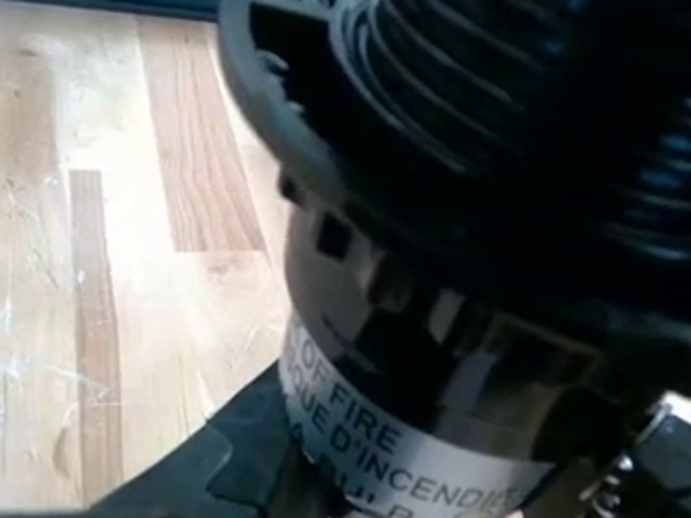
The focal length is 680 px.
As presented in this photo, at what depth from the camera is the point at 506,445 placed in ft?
0.21

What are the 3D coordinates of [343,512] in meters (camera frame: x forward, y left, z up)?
(0.086, 0.000, -0.032)

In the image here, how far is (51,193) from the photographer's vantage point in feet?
0.99

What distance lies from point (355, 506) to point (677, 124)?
2.27 inches

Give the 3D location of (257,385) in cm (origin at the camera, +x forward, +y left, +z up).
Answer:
(8.5, 1.1, -1.6)

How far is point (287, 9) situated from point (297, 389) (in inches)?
1.56

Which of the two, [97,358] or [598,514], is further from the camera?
[97,358]

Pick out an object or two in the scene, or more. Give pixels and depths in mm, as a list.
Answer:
- socket [566, 143]: 51 mm

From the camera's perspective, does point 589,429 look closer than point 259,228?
Yes

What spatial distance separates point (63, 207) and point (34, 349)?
77mm

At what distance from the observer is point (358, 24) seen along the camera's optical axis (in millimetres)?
63

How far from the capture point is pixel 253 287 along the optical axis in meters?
0.30

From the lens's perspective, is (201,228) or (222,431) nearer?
(222,431)

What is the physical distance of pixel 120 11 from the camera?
0.42 m

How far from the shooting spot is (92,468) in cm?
22.1

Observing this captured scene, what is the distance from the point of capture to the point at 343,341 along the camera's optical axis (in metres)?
0.07

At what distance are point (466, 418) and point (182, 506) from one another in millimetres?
27

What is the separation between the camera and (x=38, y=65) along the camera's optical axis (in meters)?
0.36
